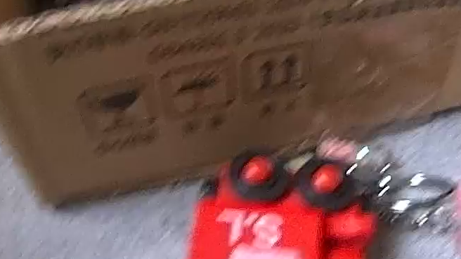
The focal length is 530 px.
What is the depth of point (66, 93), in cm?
13.8
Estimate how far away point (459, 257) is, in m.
0.163
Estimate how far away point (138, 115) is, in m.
0.152
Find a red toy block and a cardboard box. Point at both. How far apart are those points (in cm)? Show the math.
Red toy block: at (278, 245), depth ≈ 13.4 cm
Cardboard box: at (106, 96), depth ≈ 14.3 cm
Difference in the image plane ≈ 6.1 cm
Depth difference = 14.3 - 13.4 = 0.9 cm
Total distance = √(difference in the image plane² + depth difference²) = √(6.1² + 0.9²) = 6.2 cm
